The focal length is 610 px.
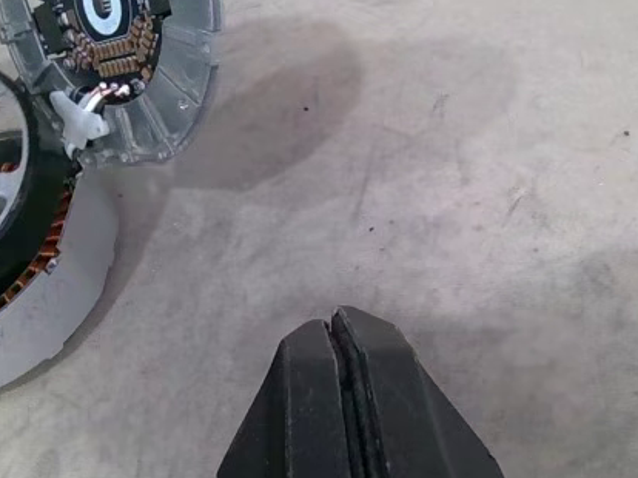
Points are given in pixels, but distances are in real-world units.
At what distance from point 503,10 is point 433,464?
20.9cm

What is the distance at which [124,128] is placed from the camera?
18.0 centimetres

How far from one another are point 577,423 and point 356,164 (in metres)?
0.103

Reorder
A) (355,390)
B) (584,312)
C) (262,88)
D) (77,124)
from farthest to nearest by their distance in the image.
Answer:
1. (262,88)
2. (77,124)
3. (584,312)
4. (355,390)

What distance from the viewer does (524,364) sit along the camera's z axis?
0.482 feet

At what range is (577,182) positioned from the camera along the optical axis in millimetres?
176

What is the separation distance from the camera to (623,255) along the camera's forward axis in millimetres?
159

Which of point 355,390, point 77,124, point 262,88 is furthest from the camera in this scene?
point 262,88

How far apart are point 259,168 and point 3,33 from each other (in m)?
0.091

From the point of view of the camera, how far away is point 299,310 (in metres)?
0.173

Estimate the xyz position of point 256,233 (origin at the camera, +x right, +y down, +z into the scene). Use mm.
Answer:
(-20, -1, 195)

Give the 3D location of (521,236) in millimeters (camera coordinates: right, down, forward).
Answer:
(54, 0, 170)

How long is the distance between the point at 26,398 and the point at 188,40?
0.114 meters

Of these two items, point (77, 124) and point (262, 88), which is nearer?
point (77, 124)

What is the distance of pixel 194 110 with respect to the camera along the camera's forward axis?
6.48 inches

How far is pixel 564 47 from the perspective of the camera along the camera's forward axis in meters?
0.213

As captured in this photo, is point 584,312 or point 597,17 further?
point 597,17

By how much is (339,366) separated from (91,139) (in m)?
0.139

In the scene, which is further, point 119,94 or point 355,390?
point 119,94

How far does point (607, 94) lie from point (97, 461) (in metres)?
0.183

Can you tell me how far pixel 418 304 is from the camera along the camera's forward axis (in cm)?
16.4

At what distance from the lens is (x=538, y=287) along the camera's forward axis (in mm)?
159

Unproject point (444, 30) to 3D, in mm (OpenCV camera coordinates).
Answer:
(46, -76, 235)
